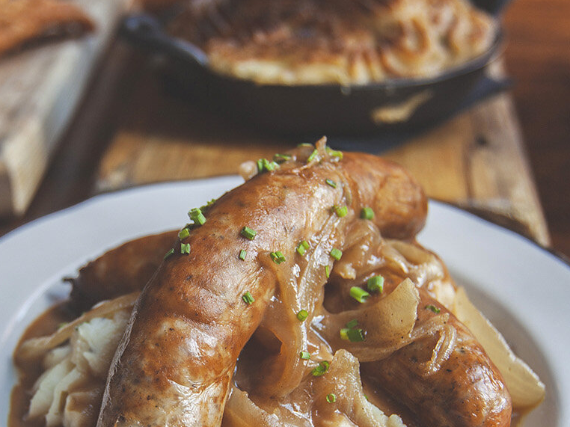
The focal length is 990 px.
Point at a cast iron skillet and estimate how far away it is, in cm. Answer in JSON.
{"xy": [324, 97], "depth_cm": 47.4}
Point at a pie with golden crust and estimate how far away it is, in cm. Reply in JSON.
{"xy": [334, 25], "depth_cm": 50.7}
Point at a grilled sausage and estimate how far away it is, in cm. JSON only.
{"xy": [216, 330], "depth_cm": 27.5}
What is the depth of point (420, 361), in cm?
29.8
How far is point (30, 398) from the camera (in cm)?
32.1
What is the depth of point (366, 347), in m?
0.308
